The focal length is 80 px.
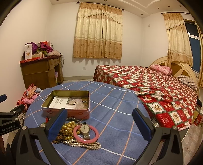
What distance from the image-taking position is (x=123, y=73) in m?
0.97

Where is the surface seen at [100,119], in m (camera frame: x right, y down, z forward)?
(0.004, 0.124, 0.277)

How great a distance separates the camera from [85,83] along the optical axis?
1.885 feet

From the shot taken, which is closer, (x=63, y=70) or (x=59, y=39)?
(x=59, y=39)

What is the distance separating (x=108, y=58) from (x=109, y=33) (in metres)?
0.81

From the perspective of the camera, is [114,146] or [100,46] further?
[100,46]

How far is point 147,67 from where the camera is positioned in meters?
2.31

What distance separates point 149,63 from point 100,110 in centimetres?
269.3

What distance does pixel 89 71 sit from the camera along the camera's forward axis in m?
2.40

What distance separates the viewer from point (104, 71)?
1.07 metres

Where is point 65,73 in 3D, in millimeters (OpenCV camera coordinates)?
(-1040, -390, 2217)

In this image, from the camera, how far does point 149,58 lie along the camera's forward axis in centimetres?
218.2

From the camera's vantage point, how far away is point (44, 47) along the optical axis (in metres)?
1.10

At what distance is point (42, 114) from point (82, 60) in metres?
2.15

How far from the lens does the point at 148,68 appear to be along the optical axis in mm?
1729

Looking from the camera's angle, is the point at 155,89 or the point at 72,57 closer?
the point at 155,89

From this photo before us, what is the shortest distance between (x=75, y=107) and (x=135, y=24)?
3.23 meters
